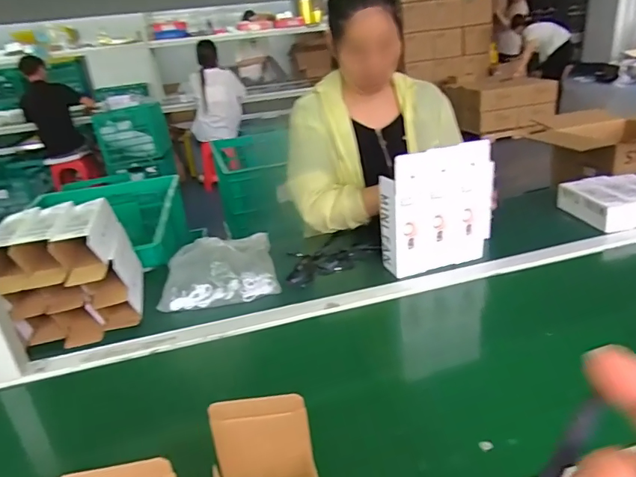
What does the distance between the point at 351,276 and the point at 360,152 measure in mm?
347

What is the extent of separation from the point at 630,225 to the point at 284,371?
82.3 centimetres

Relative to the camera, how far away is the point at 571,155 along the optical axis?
200.5cm

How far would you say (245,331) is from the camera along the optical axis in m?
0.815

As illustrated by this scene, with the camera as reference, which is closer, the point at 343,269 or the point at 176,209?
the point at 343,269

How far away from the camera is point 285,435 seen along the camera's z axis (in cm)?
29.1

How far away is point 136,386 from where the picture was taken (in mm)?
776

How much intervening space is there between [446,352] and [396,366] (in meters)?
0.116

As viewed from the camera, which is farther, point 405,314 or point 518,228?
point 518,228

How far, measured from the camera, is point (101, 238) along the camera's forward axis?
0.853 meters

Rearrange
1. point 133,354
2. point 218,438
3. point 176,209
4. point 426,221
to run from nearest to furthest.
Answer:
1. point 218,438
2. point 133,354
3. point 426,221
4. point 176,209

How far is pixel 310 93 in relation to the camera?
1159 mm

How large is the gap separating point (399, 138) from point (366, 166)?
0.123 meters

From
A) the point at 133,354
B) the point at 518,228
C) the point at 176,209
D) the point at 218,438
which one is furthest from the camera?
the point at 518,228

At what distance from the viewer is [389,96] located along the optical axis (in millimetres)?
1185

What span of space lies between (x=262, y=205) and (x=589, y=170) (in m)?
1.374

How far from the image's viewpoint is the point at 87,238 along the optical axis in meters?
0.813

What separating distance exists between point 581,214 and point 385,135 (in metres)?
0.507

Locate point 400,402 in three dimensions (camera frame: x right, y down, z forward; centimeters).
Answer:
(17.5, 34.8, 97.3)

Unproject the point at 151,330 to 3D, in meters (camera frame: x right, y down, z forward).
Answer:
(-0.310, 0.171, 0.856)

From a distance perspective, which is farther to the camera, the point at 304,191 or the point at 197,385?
the point at 304,191

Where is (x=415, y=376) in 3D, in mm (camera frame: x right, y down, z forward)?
(209, 296, 984)

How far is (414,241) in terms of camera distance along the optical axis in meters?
0.899
